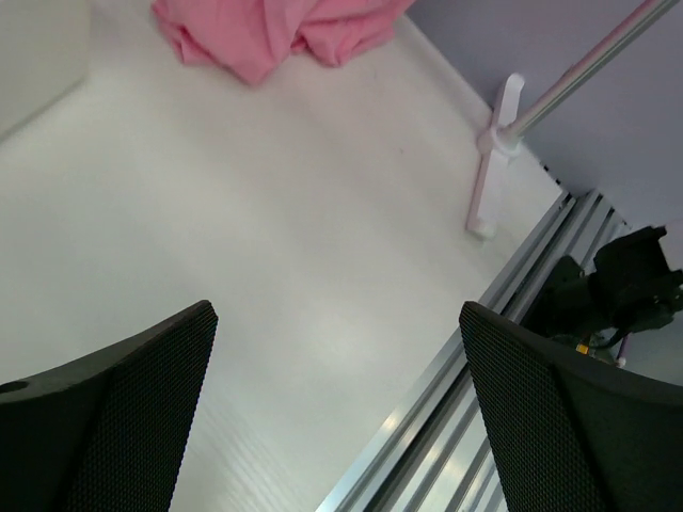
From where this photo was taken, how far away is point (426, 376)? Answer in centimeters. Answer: 38.3 centimeters
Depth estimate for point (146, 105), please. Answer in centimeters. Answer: 37.2 centimeters
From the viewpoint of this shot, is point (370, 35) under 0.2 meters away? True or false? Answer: False
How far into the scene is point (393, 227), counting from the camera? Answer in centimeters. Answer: 44.4 centimeters
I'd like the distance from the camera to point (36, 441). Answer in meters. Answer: 0.064 meters
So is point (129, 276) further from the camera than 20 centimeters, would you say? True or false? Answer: True
